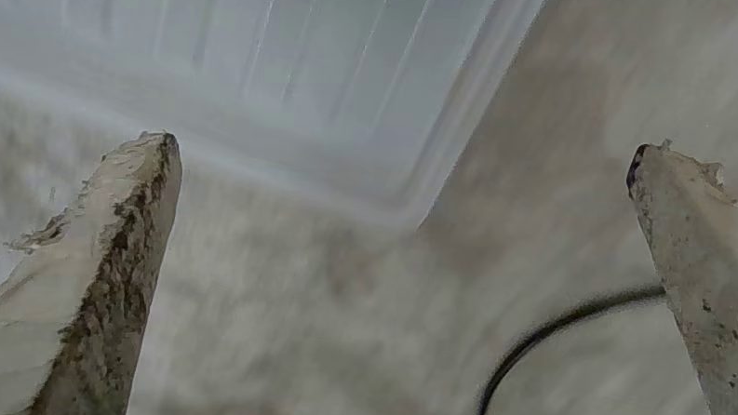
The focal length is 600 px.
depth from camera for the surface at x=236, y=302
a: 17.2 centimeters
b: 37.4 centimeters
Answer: b: 37.4 centimeters
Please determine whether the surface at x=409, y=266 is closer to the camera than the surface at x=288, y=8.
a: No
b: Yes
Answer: a: No
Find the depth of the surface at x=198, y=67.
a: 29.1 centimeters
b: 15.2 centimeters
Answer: a: 29.1 centimeters
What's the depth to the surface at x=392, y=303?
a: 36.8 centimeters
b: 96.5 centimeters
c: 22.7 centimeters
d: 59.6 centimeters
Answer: a: 36.8 centimeters
